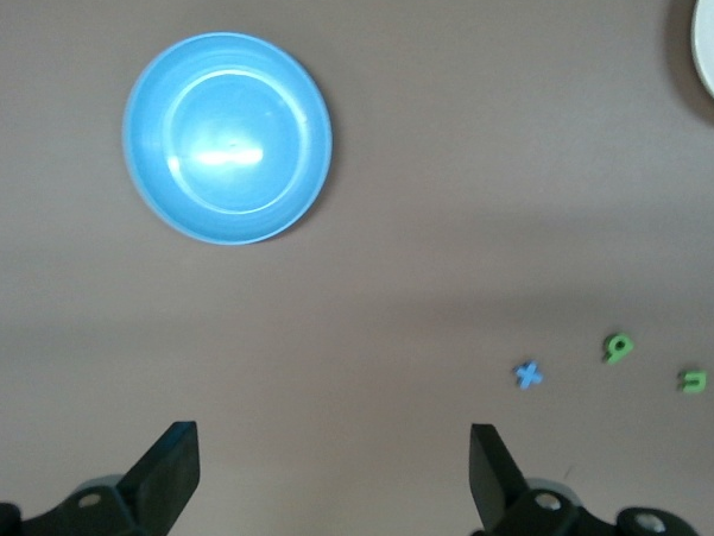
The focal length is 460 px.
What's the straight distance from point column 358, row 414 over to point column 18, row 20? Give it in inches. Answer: 20.8 in.
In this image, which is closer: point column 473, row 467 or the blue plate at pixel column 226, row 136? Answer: Point column 473, row 467.
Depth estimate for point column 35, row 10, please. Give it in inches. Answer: 17.8 in.
